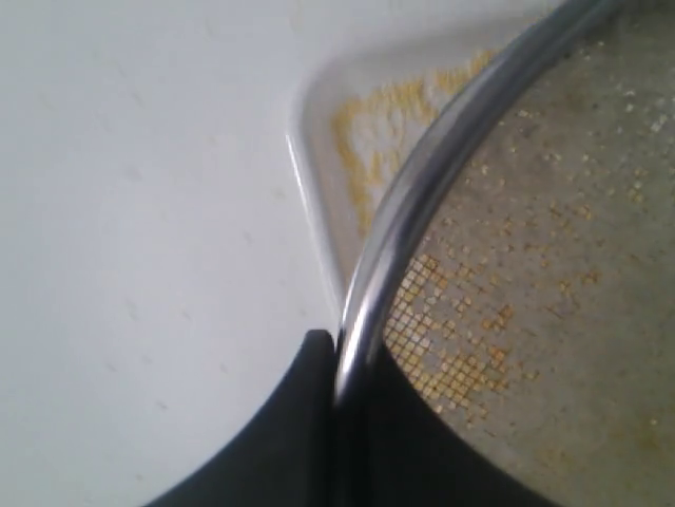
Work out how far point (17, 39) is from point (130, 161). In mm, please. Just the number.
61
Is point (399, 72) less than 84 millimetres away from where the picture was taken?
no
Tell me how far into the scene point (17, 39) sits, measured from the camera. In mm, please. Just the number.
202
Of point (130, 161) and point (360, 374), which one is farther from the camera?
point (130, 161)
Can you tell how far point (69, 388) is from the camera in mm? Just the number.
225
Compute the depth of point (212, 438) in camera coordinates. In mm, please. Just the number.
230
